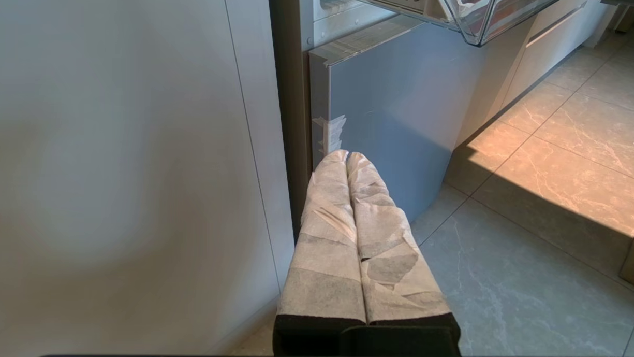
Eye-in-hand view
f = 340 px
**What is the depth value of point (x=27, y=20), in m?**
0.293

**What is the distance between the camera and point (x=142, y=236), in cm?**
49.5

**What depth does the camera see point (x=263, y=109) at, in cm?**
54.8

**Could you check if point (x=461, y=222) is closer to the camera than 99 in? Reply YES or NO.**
YES.

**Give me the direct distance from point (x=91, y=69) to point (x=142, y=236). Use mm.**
249

